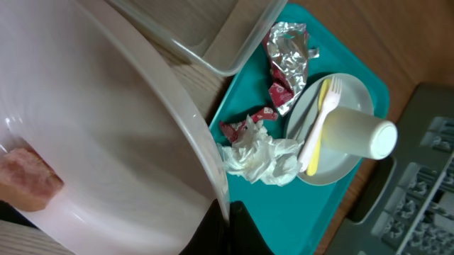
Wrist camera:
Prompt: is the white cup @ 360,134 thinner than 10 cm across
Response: yes

